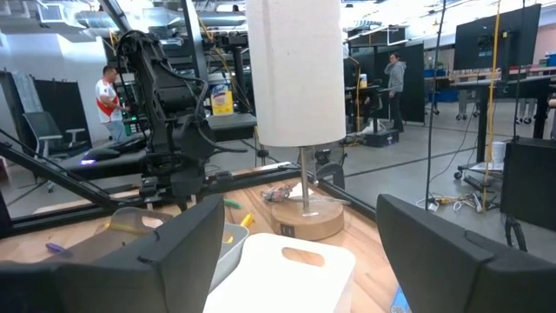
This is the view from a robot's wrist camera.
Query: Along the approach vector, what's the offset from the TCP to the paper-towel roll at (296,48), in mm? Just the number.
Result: 328
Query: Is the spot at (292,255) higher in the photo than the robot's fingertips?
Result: no
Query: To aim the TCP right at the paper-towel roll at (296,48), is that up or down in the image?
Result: up
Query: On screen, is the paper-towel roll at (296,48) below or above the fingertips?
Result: above
